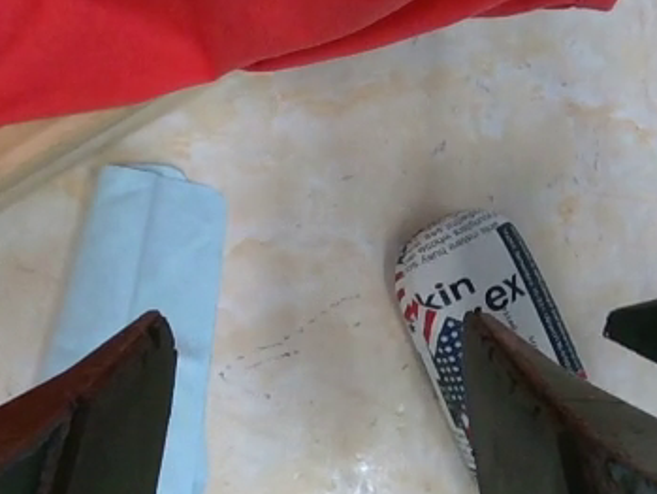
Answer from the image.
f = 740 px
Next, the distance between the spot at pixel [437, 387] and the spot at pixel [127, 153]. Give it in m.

0.160 m.

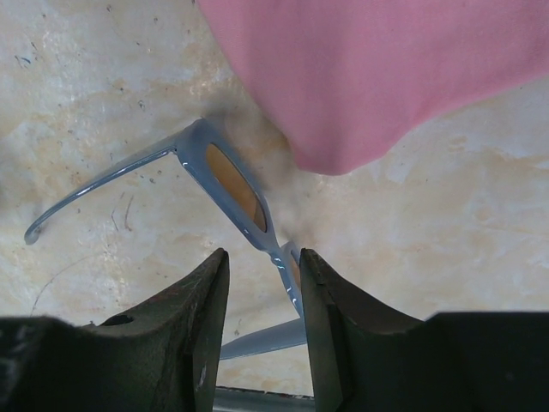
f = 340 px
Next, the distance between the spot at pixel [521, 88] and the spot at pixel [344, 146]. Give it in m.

0.089 m.

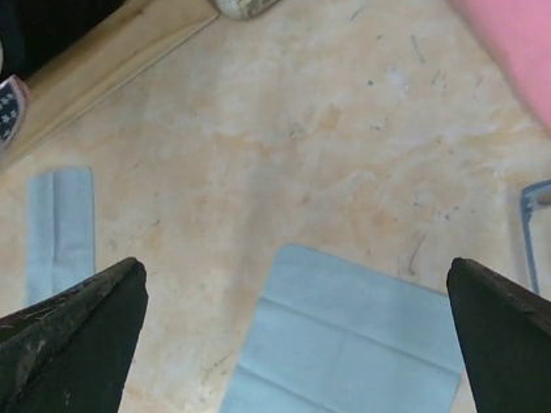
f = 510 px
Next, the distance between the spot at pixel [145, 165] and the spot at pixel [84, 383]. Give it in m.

0.320 m.

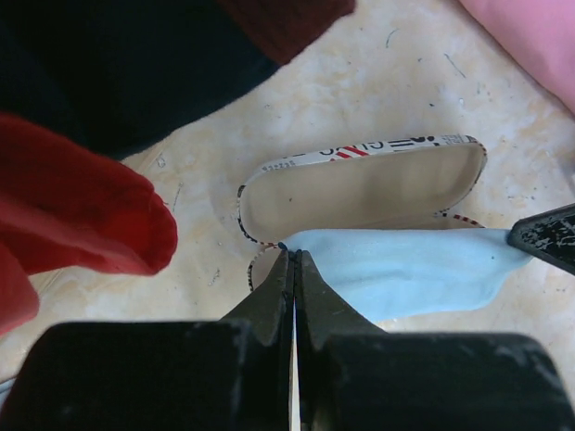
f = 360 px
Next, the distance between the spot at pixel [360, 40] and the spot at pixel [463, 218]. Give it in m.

0.147 m.

